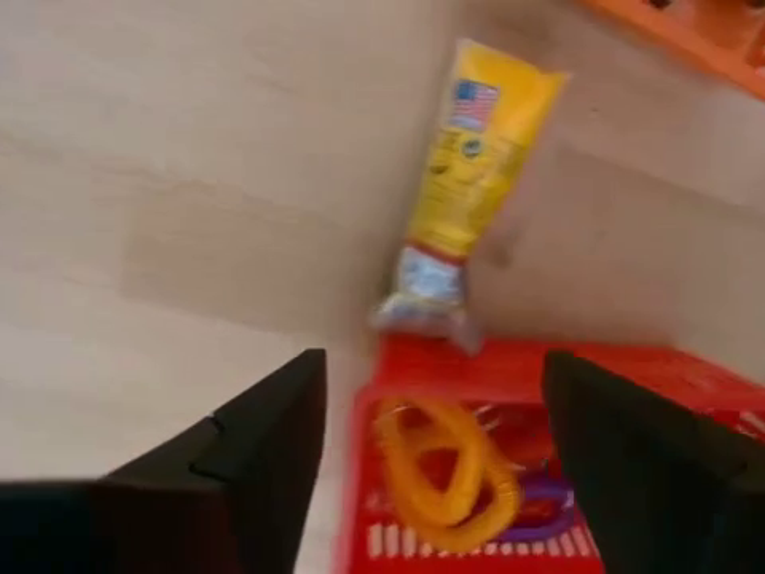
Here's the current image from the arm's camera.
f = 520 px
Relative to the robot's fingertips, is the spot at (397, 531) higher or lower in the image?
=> Lower.
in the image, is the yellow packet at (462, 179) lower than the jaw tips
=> No.
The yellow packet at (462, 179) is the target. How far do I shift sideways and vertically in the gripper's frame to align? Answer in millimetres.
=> 10 mm right and 31 mm up.
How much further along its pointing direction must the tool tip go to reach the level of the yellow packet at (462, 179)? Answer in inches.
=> 2.3 in.
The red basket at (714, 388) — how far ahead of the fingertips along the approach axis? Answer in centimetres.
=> 4.5 cm.
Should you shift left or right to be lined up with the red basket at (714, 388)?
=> Right.
